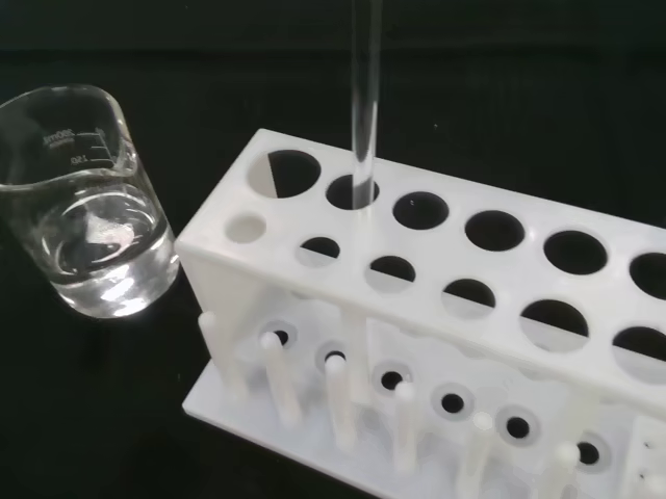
[INFO] depth reading for the white rack at <438, 311>: 21.3 centimetres
[INFO] depth reading for the point at <88, 107>: 29.7 centimetres
[INFO] depth reading for the point at <373, 111>: 20.6 centimetres
[INFO] depth reading for the point at <506, 286>: 21.7 centimetres
[INFO] depth reading for the point at <315, 415>: 28.1 centimetres
